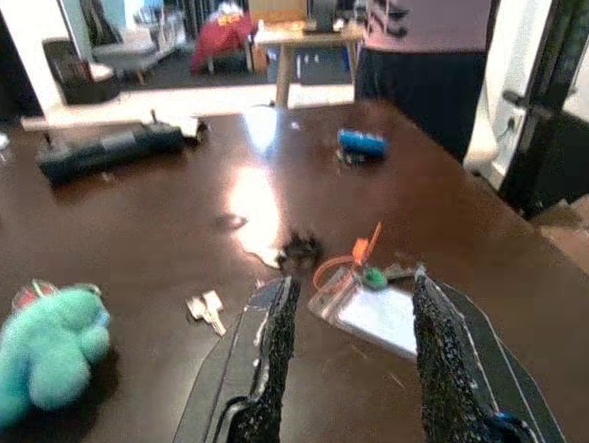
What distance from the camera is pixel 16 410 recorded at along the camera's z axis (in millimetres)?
234

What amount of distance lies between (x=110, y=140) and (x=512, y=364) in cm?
61.9

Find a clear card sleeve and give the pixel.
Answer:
[373,314]

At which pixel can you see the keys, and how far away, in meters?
(205, 308), 0.318 meters

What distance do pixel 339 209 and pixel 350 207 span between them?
14mm

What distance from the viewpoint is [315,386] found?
10.23 inches

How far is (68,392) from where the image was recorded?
237 millimetres

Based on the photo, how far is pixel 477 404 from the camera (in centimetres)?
6.8

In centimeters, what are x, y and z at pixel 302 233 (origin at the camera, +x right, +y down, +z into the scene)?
(0.8, 1.3, 40.2)

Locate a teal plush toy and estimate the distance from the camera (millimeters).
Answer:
(46,350), 241 millimeters

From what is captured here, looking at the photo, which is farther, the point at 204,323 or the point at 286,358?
the point at 204,323

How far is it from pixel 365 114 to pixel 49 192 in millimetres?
553

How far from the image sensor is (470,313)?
0.287ft

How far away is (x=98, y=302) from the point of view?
11.19 inches

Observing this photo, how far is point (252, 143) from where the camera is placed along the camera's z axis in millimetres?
641

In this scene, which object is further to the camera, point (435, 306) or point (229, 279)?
point (229, 279)

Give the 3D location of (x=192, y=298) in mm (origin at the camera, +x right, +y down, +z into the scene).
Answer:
(-87, 65, 329)

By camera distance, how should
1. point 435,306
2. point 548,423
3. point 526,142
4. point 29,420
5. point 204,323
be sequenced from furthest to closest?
1. point 526,142
2. point 204,323
3. point 29,420
4. point 435,306
5. point 548,423

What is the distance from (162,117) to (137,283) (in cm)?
40.8

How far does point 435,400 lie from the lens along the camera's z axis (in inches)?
3.41
